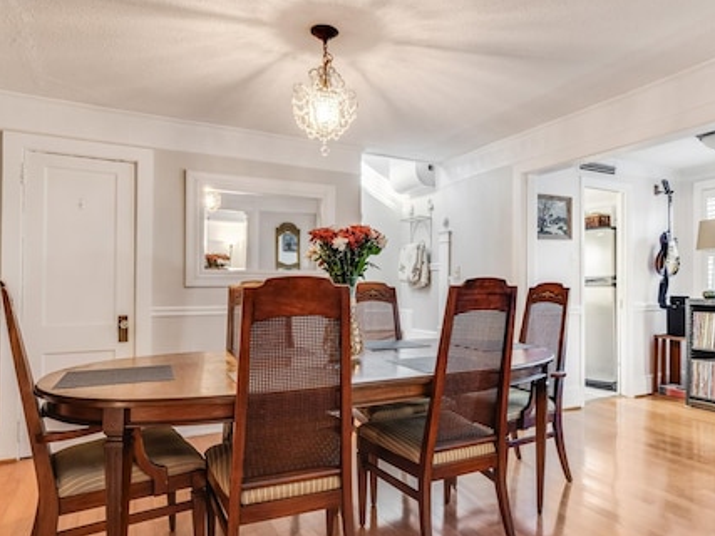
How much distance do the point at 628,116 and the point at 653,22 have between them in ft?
3.16

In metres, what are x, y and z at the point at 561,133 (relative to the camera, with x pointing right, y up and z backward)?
(1.52, 0.99, -3.83)

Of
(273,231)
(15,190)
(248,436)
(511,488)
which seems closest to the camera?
(248,436)

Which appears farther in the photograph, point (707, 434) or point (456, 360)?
point (707, 434)

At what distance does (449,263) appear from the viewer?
5119 mm

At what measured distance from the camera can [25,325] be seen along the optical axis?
361 centimetres

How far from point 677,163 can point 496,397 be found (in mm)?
4236

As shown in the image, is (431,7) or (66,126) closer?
(431,7)

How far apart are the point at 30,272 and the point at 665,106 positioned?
13.6 feet

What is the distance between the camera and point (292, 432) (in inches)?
67.4

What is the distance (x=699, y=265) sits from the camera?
5274mm

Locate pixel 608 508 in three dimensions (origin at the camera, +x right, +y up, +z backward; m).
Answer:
(1.28, -1.22, -2.50)

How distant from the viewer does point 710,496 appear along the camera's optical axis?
2.59m

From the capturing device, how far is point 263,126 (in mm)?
4159

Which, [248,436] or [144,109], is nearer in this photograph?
[248,436]

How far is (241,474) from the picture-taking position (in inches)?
65.4

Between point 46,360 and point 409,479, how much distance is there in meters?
2.57

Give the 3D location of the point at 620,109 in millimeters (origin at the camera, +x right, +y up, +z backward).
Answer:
(1718, 1027, -3354)

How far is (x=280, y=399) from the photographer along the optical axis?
1.67 m

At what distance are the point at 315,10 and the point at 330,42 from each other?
32cm

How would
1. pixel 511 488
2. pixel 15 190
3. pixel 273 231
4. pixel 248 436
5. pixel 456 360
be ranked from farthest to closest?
pixel 273 231 > pixel 15 190 > pixel 511 488 > pixel 456 360 > pixel 248 436

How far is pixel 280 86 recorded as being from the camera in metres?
3.35

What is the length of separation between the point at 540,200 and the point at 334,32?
2629 mm
